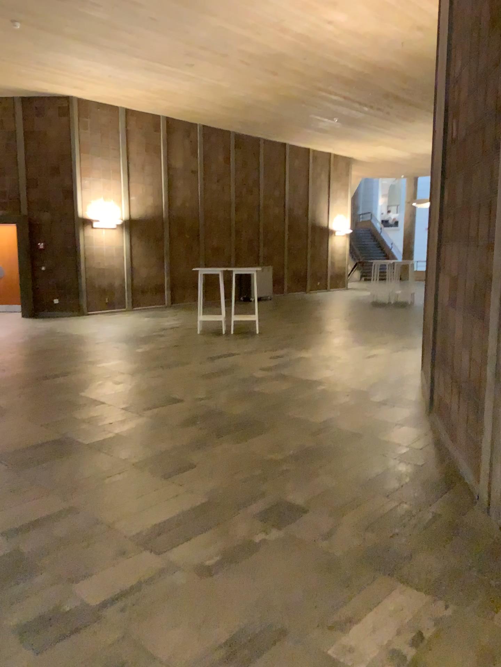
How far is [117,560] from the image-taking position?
2.74 m

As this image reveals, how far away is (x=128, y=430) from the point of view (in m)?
4.57

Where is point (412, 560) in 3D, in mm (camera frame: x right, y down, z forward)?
(793, 1129, 2742)

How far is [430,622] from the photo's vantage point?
229cm

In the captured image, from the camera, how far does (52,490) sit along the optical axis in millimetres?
3516

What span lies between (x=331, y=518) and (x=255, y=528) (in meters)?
0.44

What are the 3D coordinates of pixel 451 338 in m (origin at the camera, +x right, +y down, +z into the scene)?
(1.51, 0.05, 4.19)

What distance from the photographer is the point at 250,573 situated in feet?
8.66

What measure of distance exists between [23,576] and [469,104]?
383cm

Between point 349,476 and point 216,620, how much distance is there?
1647 millimetres

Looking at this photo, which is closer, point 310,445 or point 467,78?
point 467,78

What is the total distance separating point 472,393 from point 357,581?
1675mm

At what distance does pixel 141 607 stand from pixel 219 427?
7.61 feet

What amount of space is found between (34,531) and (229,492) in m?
1.15

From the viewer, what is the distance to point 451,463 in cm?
391

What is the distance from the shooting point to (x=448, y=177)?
12.9 feet

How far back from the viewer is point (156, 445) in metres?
4.25

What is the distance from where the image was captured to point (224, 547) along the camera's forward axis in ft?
9.41

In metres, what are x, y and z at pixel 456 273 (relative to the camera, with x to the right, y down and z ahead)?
(1.50, -0.43, 4.08)
